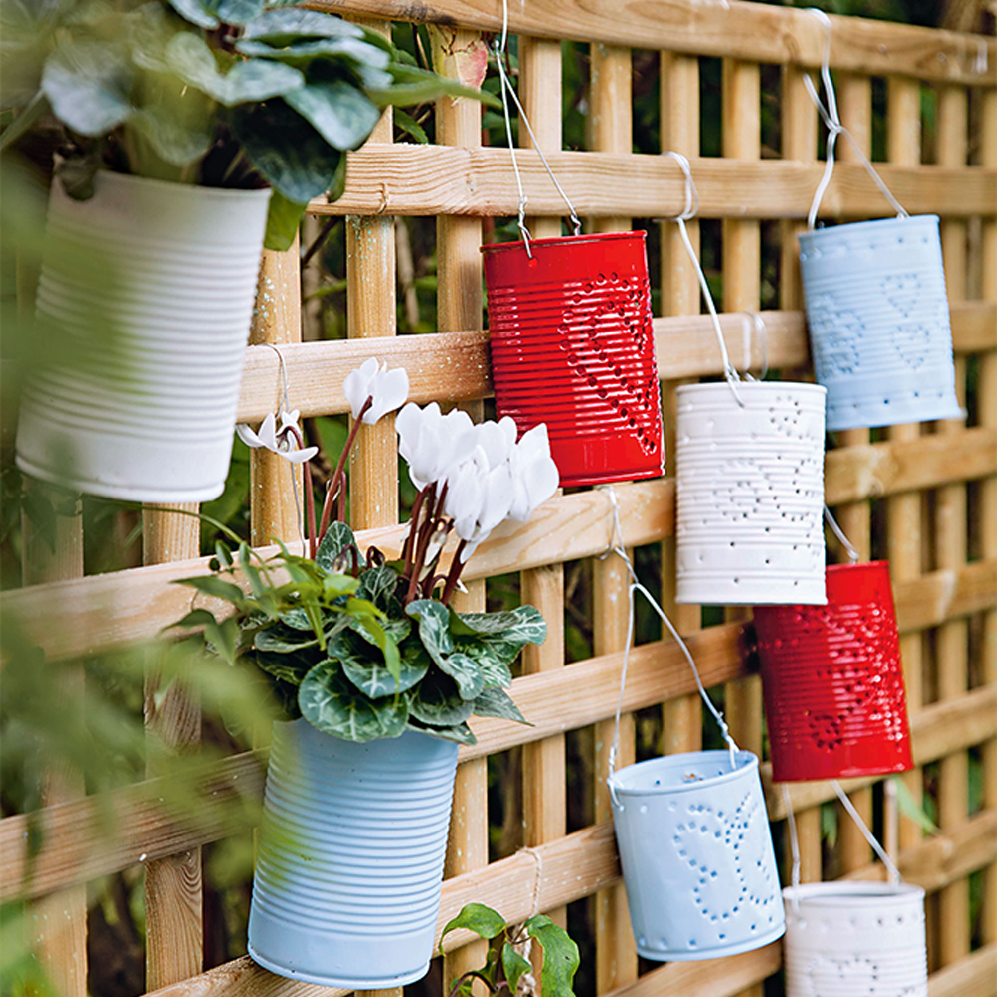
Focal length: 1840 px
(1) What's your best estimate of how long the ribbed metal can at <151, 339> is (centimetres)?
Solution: 11.1
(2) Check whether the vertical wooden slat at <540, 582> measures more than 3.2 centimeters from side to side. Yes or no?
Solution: no
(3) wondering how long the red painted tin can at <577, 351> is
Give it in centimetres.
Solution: 11.1
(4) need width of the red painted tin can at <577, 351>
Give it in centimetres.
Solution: 7.2
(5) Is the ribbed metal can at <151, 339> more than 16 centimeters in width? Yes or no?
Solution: no
